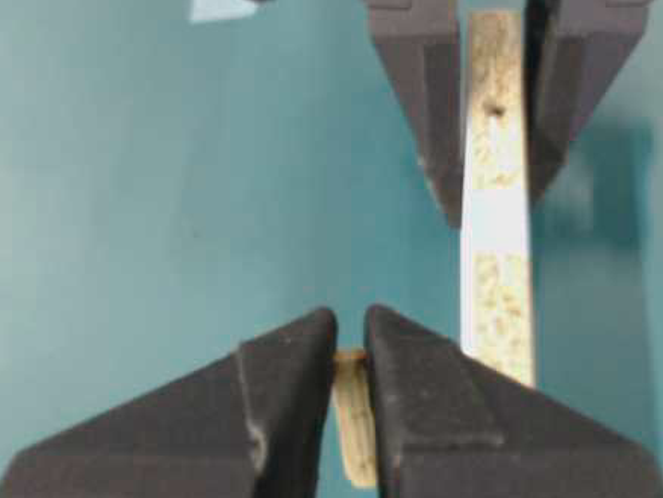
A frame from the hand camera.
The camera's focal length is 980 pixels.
Operator: Now find how far pixel (111, 186) is from the rod near (353, 415). Roughly is fine. Spell it out.
Robot: Twenty-one centimetres
Operator: Now find how far pixel (557, 335) is from pixel (247, 127). Roughly is fine. Spell it out.
Robot: Thirteen centimetres
Operator: Now find how far pixel (306, 67) is from pixel (159, 383). Roughly is fine. Spell it out.
Robot: Thirteen centimetres
Operator: Now find how far pixel (618, 466) is from pixel (146, 127). Roughly is fine. Spell it out.
Robot: Twenty-nine centimetres
Operator: Camera distance of the rod near (353, 415)? Roughly is fine. Spell it out.
Robot: Fifteen centimetres
Operator: What is the distance between the camera and pixel (247, 127)? Roughly is fine. Spell it out.
Robot: Thirty-five centimetres
